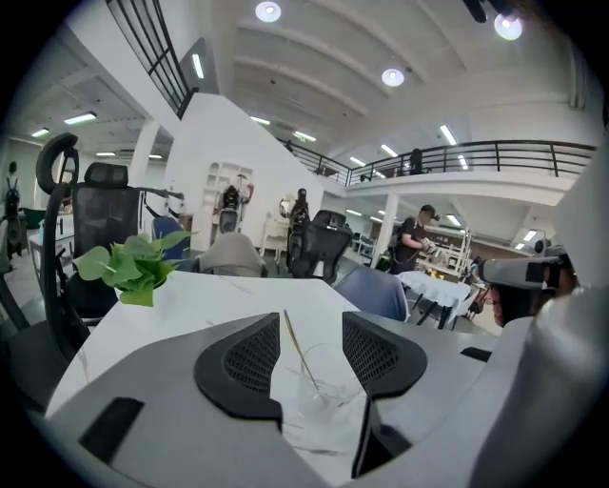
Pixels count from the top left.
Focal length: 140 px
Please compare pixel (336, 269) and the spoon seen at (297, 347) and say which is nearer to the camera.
The spoon seen at (297, 347)
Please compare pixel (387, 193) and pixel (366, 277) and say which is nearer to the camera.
Pixel (366, 277)
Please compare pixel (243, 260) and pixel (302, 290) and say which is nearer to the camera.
Pixel (302, 290)
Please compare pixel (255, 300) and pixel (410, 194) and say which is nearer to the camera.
Pixel (255, 300)
